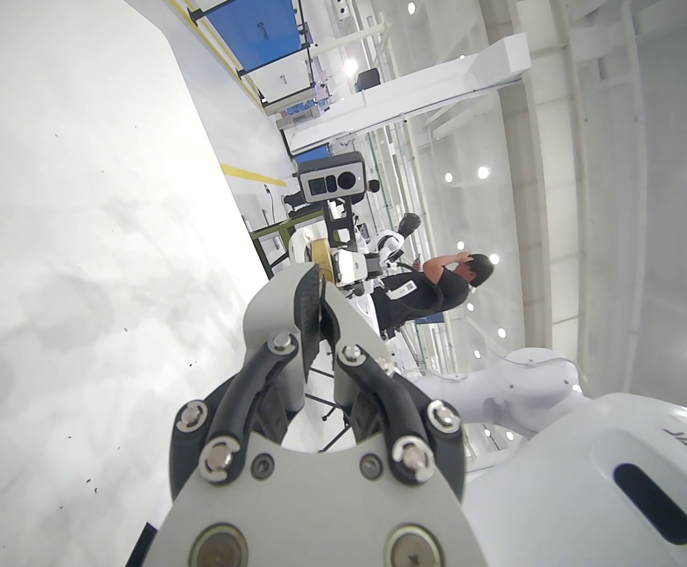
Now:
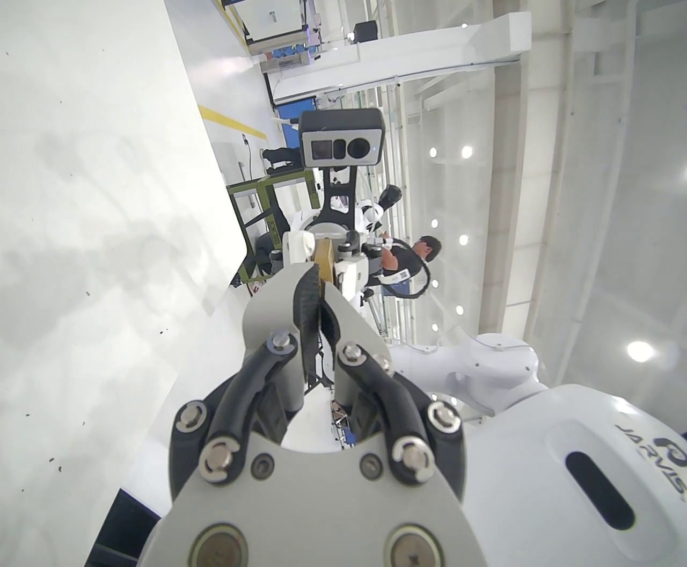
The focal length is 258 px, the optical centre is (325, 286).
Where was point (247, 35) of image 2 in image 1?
[262, 99]
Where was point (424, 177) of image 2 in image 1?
[443, 202]
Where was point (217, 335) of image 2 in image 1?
hidden
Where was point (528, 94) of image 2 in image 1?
[536, 108]
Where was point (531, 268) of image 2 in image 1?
[573, 280]
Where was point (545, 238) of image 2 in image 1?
[581, 247]
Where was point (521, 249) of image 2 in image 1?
[558, 262]
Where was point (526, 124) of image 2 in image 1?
[539, 137]
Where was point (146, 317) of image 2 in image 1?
[176, 350]
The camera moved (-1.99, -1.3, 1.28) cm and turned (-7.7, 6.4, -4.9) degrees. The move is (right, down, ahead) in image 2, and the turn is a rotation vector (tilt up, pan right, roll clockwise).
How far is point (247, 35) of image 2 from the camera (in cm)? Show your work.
In image 1: (262, 99)
Lens distortion: too large to triangulate
Depth by eye ≈ 377.3 cm
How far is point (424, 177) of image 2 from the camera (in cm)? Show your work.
In image 1: (443, 202)
Lens distortion: small
Corrected for the turn = (443, 202) rotated by (7.7, -6.4, 4.9) degrees = (423, 176)
Shift in x = 423 - 424 = -1 px, too small to triangulate
Depth by eye ≈ 520.6 cm
